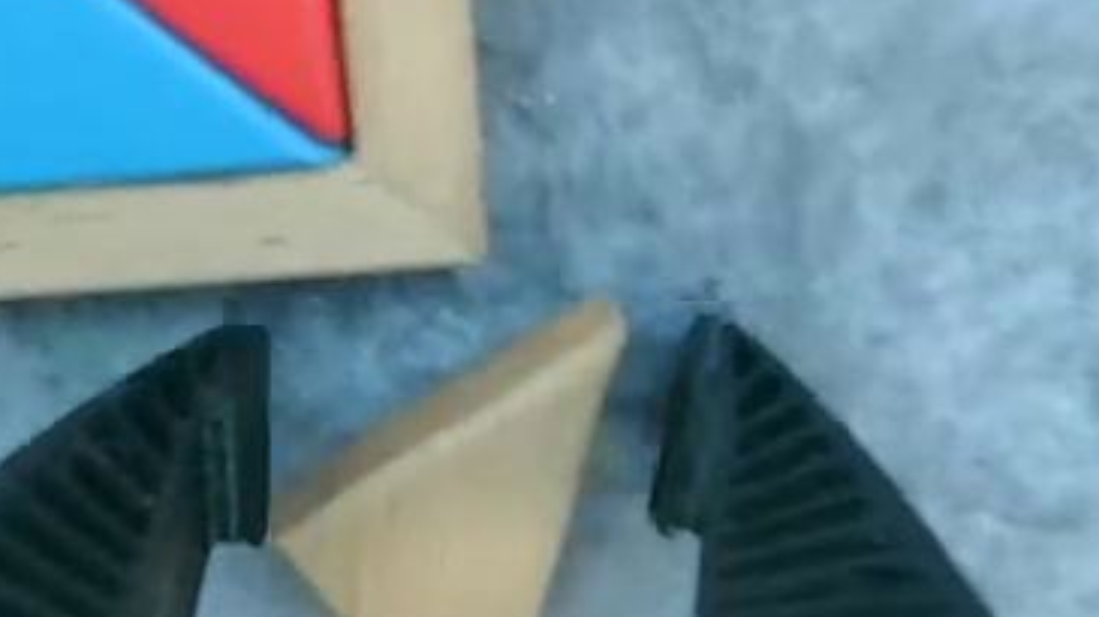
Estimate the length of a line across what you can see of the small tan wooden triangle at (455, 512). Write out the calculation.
Actual span ≈ 2.1 cm
Edges: (320, 472), (559, 544)
Apparent span = sqrt((559 - 320)^2 + (544 - 472)^2) = 250 px
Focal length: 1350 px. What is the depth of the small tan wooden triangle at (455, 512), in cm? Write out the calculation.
Distance from the camera = focal length * actual span / apparent span = 1350 * 2.1 / 250 = 11.3 cm
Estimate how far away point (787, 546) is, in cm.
9.3
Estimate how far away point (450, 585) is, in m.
0.116
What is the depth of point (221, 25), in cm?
9.9
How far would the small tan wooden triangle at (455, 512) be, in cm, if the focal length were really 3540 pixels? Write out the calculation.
Distance from the camera = focal length * actual span / apparent span = 3540 * 2.1 / 250 = 29.7 cm
